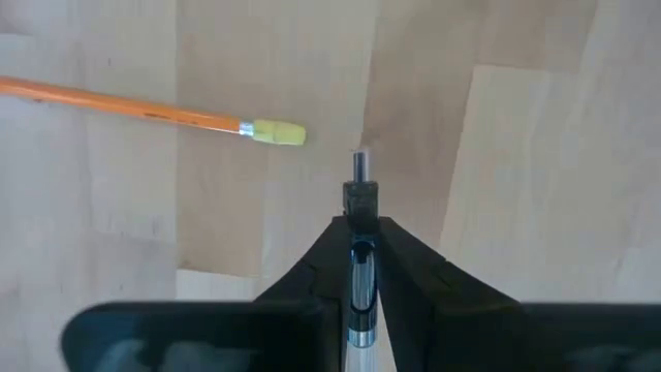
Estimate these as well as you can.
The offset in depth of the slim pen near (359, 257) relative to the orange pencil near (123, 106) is -2.5 inches.
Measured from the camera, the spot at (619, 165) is 6.2 inches away.
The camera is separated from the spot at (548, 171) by 6.3 inches.
